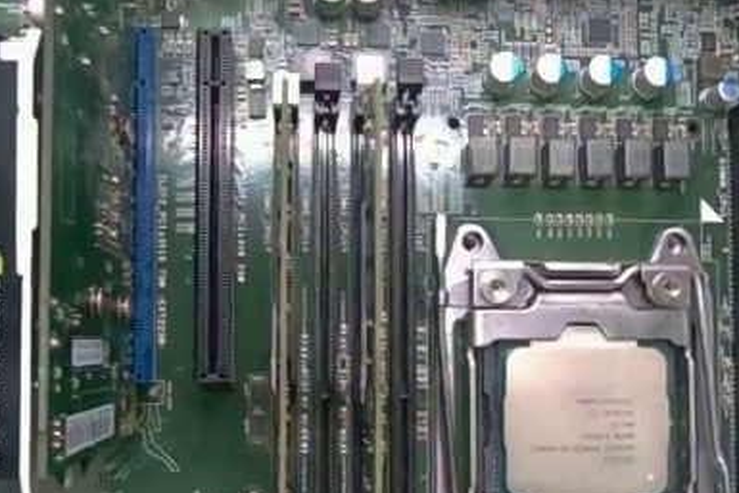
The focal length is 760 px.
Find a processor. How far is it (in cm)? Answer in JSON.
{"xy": [580, 419], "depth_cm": 19.6}
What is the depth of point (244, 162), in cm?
20.0
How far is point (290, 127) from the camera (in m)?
0.192
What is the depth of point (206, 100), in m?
0.196
